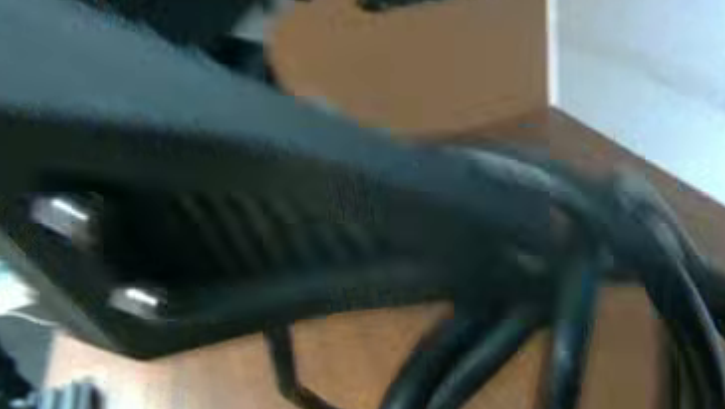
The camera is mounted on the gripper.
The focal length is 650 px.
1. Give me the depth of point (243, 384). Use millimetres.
648 mm
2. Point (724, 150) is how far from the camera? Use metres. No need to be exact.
0.75 m
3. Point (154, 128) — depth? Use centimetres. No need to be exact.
7 cm
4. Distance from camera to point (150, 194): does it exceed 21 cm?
no
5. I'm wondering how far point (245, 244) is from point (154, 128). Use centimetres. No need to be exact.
3 cm
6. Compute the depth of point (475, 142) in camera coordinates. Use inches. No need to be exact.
41 in
